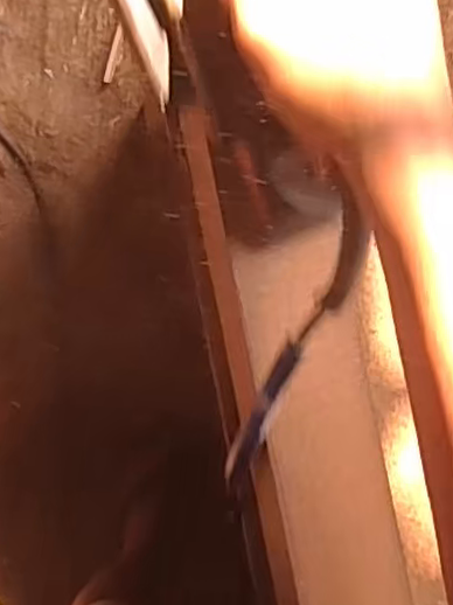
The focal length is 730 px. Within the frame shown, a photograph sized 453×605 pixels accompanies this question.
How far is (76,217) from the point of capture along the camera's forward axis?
3.883ft

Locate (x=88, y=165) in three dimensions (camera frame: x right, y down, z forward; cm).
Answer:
(-22.2, -22.1, 115.2)

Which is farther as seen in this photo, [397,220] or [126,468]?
[126,468]

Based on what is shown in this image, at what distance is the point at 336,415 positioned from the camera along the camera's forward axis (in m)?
0.463

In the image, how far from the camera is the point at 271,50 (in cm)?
26.3

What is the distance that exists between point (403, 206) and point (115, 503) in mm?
1097

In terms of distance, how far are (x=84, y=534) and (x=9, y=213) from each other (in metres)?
0.543

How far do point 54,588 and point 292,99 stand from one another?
1191mm

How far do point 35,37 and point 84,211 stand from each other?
0.289m

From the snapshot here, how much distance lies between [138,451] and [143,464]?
22mm

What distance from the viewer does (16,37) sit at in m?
1.127

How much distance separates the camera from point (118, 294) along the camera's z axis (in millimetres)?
1227

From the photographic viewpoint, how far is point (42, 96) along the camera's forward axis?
1.139 m

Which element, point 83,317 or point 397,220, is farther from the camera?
point 83,317

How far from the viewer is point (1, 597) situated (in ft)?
4.218

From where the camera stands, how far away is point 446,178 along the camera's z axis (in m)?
0.256

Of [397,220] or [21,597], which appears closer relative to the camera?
[397,220]

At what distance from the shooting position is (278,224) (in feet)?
1.385

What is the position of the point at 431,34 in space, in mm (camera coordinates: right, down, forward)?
(77, -101, 260)

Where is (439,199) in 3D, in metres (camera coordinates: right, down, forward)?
(0.077, -0.038, 0.258)

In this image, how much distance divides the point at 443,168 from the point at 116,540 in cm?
112.4
